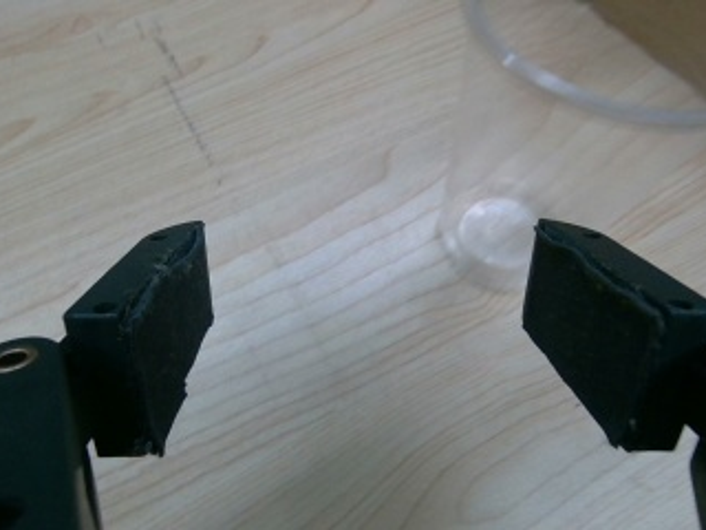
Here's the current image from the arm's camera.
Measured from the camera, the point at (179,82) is 8.8 inches away.
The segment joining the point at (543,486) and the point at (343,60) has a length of 7.8 inches.
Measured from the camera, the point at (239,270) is 6.9 inches away.
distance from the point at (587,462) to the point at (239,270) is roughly 5.2 inches
